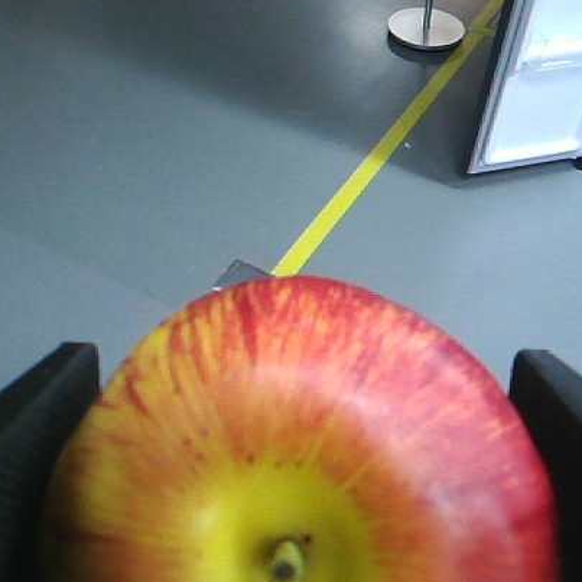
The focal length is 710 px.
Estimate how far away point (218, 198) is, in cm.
185.6
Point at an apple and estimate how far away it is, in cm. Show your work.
Pixel: (296, 436)
Opposite edges: (75, 432), (526, 432)
Size in the image = 526 - 75 = 451 px
Actual size: about 6.1 cm
Depth = focal length * actual size / size in the image = 710 * 6.1 / 451 = 9.6 cm
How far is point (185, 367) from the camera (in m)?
0.10
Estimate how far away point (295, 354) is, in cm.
9.5
